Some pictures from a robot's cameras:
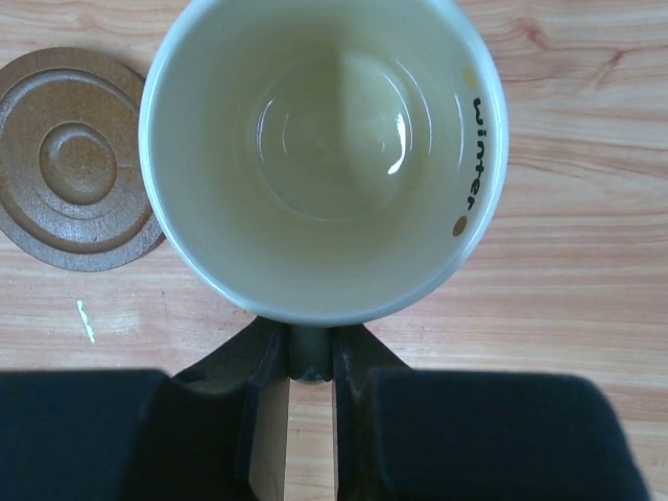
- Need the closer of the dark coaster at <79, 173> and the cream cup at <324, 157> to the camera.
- the cream cup
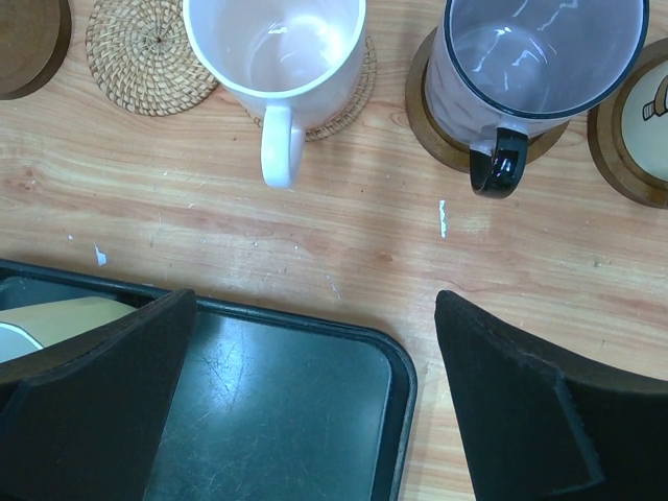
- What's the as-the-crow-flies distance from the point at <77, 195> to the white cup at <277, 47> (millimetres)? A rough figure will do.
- 184 mm
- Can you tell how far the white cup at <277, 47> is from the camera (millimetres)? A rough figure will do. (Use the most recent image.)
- 279 mm
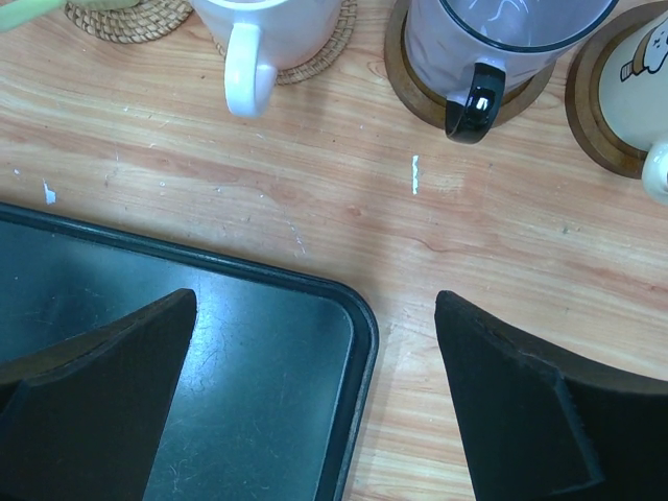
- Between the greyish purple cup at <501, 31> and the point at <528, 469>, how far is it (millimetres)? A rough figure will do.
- 257 mm
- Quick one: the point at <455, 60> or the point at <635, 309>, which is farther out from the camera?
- the point at <635, 309>
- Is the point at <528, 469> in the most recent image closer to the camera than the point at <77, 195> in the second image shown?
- yes
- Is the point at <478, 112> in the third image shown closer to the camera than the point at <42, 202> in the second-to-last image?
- yes
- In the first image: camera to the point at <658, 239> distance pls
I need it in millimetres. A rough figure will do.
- 200 mm
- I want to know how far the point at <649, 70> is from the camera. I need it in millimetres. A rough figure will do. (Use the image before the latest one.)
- 254 mm
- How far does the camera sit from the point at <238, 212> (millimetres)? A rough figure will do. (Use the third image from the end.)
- 121 mm
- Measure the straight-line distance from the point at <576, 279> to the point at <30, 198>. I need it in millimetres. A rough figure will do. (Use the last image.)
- 379 mm
